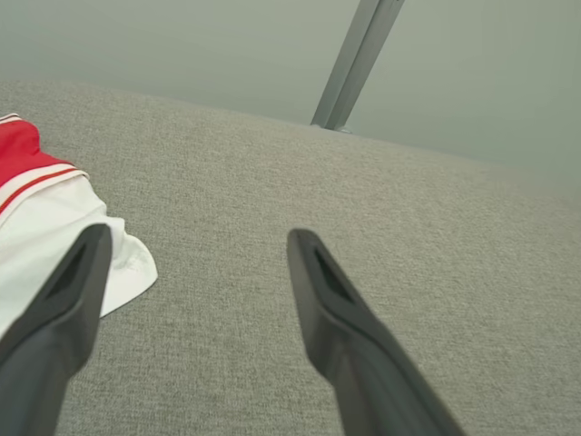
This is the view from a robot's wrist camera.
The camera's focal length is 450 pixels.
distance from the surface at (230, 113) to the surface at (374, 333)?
The distance is about 14.9 inches.

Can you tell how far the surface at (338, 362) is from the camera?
The surface at (338, 362) sits about 3.4 inches away.

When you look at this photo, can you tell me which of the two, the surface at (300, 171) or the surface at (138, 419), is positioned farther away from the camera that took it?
I think the surface at (300, 171).

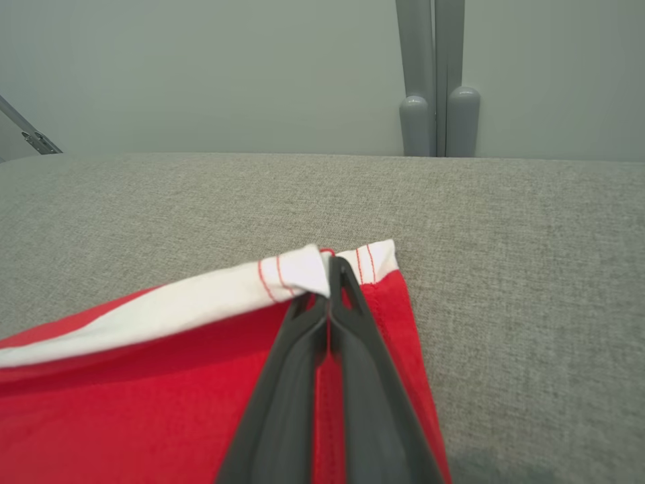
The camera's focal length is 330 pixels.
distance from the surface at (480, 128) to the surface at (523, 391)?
The distance is about 15.9 inches.

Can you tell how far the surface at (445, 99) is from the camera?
The surface at (445, 99) sits about 16.3 inches away.

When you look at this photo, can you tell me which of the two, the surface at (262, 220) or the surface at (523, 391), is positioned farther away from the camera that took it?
I think the surface at (262, 220).

